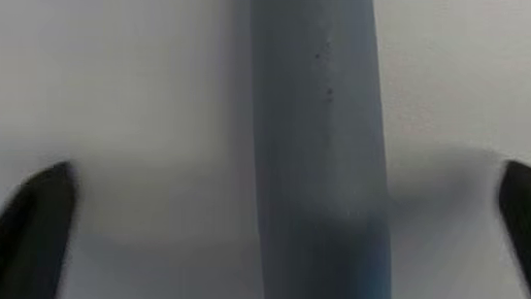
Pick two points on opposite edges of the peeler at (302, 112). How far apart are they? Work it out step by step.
Physical size: about 2.1 cm
Opposite edges: (253, 116), (380, 107)
Size in the image = sqrt((380 - 253)^2 + (116 - 107)^2) = 127 px
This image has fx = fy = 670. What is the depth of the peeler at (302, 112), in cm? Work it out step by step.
Distance = focal length * physical size / size in the image = 670 * 2.1 / 127 = 11.1 cm
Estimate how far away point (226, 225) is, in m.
0.132
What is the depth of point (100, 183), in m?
0.127
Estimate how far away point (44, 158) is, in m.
0.124
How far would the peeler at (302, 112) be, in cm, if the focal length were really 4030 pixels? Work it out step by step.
Distance = focal length * physical size / size in the image = 4030 * 2.1 / 127 = 66.6 cm
